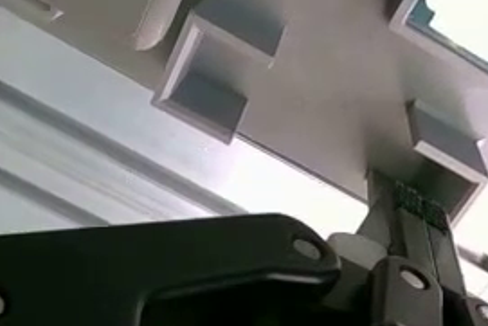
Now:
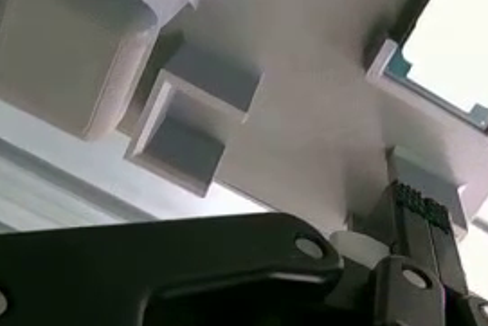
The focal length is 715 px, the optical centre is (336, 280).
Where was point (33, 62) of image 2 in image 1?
out of view
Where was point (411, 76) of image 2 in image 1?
[433, 25]
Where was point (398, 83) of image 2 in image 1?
[421, 33]
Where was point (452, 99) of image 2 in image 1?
[474, 49]
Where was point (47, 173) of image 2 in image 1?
[69, 129]
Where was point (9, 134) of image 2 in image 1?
[33, 88]
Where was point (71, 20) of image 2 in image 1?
out of view
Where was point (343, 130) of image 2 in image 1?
[364, 83]
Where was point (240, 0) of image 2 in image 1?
out of view
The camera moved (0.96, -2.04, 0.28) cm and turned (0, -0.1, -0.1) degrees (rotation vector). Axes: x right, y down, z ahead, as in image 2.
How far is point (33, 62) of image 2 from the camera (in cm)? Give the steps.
Same point in image 1: out of view, so can't triangulate
Depth by eye ≈ 13.8 cm
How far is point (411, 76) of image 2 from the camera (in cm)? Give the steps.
Same point in image 1: (433, 25)
Lens distortion: small
Corrected for the turn = (433, 25) rotated by (0, 0.1, 0.1) degrees = (435, 25)
Shift in y = 25 − 76 = -51 px
Pixels from centre = 25 − 280 = -255 px
Depth = (focal length × move down − pixels from centre × move ahead) / shift = (715 × (-2.04) − (-255) × 0.28) / (-51) = (-1458.6 − (-71.4)) / (-51) = -1387.2 / (-51) = 27.2 cm
